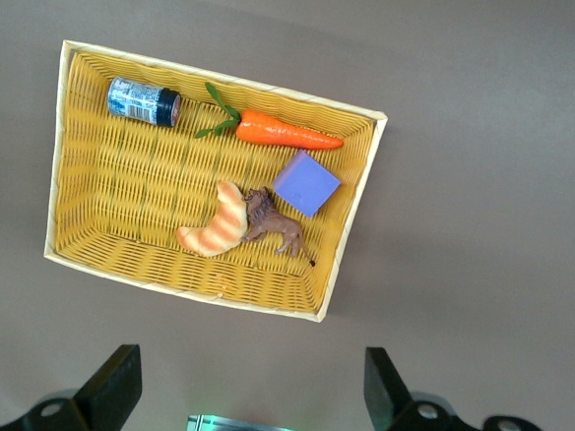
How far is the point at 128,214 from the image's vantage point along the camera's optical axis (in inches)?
21.55

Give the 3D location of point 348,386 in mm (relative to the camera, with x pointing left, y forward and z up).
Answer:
(-101, 632, -285)

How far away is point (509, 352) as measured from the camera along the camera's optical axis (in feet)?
2.05

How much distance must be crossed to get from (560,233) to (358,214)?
0.31 meters

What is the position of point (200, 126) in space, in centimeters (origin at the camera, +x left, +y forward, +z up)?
(11.9, 51.9, 12.2)

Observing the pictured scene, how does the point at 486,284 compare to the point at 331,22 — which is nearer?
the point at 331,22

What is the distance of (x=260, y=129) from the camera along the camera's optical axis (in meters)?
0.49

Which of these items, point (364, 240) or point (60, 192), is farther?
point (364, 240)

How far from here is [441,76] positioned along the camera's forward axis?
51.5 cm

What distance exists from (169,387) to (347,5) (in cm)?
63.3

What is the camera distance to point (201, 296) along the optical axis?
1.671 ft

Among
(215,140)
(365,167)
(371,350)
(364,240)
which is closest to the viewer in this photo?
(371,350)

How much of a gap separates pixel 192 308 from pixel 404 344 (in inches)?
13.51

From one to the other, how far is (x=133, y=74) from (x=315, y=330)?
17.70 inches

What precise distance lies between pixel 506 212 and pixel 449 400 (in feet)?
1.09

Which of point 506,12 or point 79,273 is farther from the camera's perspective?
point 79,273

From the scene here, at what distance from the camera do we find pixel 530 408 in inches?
25.68

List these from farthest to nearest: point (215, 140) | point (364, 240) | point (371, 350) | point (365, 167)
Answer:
1. point (364, 240)
2. point (215, 140)
3. point (365, 167)
4. point (371, 350)

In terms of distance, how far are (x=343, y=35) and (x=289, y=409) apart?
58.7 centimetres

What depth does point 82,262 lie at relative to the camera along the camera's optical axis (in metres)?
0.51

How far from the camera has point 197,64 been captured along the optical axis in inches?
19.76

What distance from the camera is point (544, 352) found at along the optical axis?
626 millimetres

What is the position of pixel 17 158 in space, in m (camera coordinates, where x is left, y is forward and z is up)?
(0.380, 0.525, 0.080)
